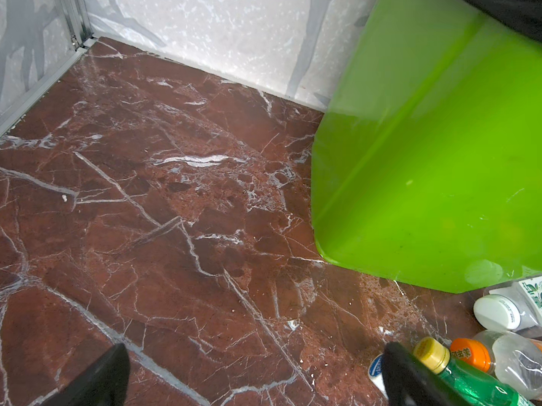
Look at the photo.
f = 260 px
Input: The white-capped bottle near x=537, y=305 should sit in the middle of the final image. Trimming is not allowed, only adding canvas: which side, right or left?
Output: right
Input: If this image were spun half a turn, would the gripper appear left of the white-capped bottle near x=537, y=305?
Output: no
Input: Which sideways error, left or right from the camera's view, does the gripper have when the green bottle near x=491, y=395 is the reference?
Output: left
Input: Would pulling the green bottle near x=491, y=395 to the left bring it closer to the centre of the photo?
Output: yes
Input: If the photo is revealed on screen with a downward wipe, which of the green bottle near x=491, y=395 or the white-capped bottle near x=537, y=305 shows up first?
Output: the white-capped bottle
